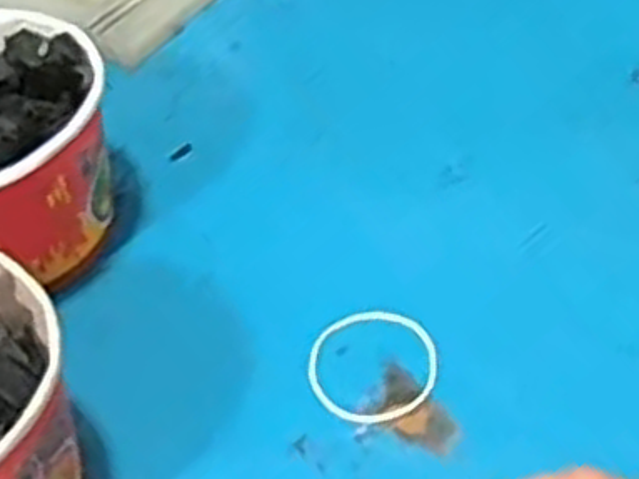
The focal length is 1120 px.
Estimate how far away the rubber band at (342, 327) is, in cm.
46.8
